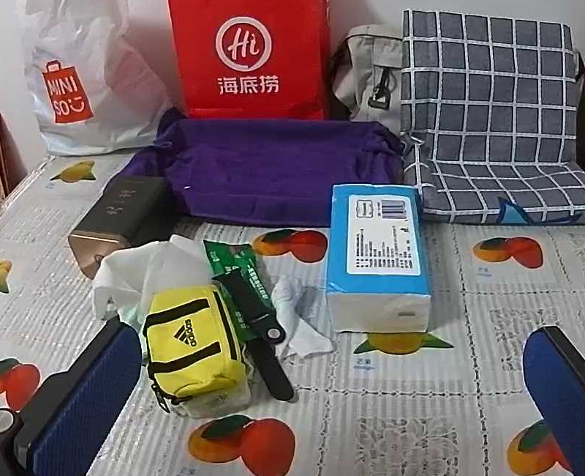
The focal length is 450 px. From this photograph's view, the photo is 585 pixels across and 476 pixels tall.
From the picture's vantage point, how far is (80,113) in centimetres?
62.8

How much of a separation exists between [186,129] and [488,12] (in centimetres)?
54.0

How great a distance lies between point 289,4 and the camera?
1.868 feet

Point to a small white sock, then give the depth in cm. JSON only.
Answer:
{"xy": [308, 341], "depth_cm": 39.5}

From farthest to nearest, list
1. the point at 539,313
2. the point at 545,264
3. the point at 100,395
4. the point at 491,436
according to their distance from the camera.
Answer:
1. the point at 545,264
2. the point at 539,313
3. the point at 491,436
4. the point at 100,395

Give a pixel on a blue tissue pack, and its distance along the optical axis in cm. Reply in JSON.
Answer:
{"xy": [379, 256], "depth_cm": 39.4}

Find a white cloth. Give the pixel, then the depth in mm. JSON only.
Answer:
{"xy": [138, 274], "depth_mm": 416}

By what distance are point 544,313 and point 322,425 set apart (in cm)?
24.3

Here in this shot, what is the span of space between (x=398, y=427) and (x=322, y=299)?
0.506 ft

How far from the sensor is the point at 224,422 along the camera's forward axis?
0.341m

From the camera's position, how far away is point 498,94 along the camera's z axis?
553mm

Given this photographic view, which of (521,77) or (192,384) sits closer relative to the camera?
(192,384)

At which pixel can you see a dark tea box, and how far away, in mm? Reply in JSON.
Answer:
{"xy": [116, 223], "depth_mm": 450}

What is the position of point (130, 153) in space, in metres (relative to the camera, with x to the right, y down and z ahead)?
(-0.268, -0.133, 0.697)

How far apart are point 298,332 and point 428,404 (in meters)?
0.133

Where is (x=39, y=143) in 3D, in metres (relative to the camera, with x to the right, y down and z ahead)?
(-0.600, -0.205, 0.926)

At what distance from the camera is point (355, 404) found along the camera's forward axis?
34.5 centimetres

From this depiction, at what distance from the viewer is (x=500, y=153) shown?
1.901ft

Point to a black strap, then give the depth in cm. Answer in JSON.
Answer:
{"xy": [262, 344], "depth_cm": 39.1}

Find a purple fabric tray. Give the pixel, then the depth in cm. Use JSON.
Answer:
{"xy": [273, 172], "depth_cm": 61.5}

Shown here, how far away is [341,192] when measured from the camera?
0.473 m

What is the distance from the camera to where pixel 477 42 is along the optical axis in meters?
0.535

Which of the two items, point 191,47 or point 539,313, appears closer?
point 539,313
